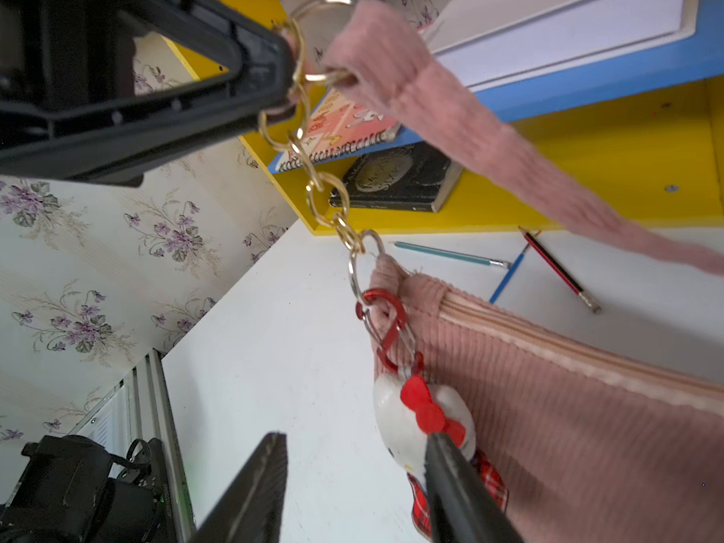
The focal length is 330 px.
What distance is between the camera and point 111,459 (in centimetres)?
34.1

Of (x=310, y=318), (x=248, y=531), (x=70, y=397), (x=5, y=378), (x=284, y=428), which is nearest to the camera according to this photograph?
(x=248, y=531)

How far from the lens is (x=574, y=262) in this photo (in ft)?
1.072

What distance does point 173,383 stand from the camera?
20.69 inches

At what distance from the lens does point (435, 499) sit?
0.296ft

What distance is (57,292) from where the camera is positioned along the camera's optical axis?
51.7 cm

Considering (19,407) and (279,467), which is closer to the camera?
(279,467)

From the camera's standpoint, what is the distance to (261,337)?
488mm

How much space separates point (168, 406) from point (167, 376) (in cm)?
6.1

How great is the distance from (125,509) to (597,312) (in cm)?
49.5

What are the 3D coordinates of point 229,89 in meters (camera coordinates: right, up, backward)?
(-0.036, 0.046, -0.086)

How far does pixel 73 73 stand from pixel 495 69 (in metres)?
0.326

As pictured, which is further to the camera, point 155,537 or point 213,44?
point 155,537

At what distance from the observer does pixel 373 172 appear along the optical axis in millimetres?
559

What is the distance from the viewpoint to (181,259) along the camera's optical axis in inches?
23.95

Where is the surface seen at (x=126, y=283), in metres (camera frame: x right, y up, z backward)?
(-0.420, -0.020, -0.569)

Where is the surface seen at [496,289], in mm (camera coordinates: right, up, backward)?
(140, -17, -350)

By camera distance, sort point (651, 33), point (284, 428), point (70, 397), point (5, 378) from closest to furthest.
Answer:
point (651, 33) → point (284, 428) → point (5, 378) → point (70, 397)

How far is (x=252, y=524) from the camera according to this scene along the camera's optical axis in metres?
0.072

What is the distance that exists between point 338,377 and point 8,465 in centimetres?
29.7

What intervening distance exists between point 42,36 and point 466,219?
1.309 ft

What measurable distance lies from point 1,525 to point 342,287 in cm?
37.2

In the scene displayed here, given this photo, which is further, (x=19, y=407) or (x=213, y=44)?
(x=19, y=407)
